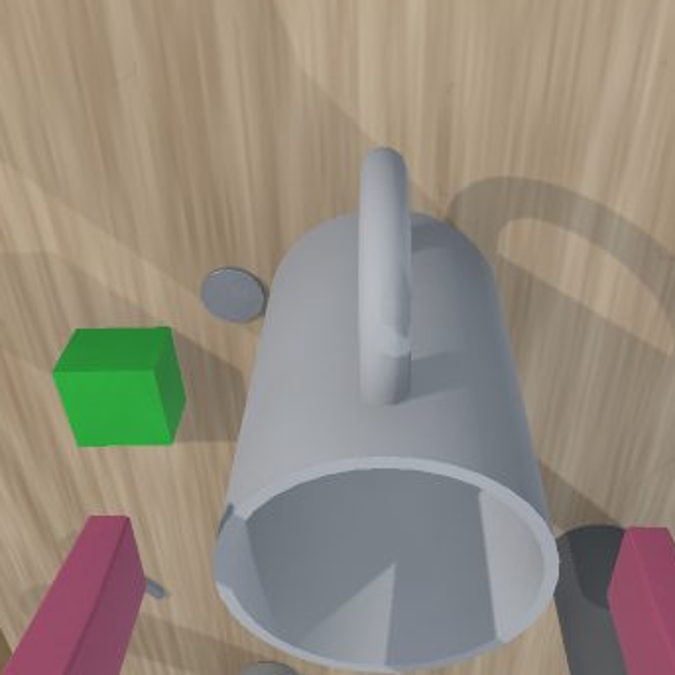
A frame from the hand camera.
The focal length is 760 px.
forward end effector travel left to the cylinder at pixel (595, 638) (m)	0.063
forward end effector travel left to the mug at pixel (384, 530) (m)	0.049
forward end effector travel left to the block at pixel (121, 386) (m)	0.084
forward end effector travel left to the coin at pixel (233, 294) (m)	0.103
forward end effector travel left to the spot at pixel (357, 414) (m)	0.022
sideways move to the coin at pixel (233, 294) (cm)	left by 4.4
